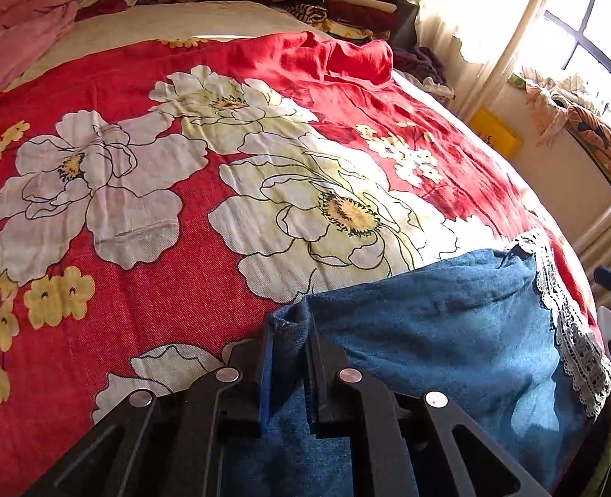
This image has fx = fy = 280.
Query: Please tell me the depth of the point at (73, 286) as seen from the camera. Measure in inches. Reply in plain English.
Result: The camera sees the point at (73, 286) at a depth of 3.9 inches.
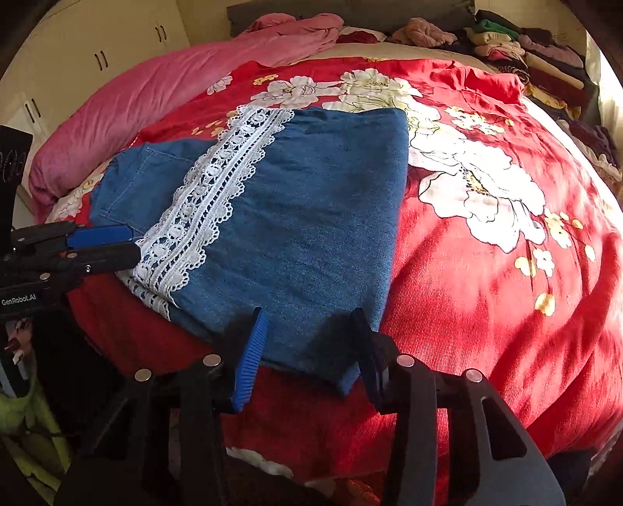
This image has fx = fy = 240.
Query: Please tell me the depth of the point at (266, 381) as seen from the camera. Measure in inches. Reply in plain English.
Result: The camera sees the point at (266, 381) at a depth of 4.6 inches.
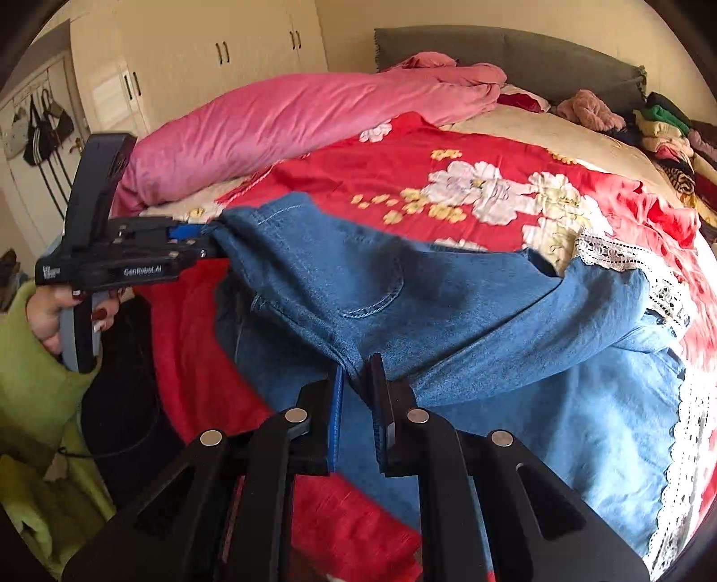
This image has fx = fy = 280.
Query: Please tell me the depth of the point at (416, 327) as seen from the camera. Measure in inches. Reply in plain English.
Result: The camera sees the point at (416, 327) at a depth of 5.9 inches.
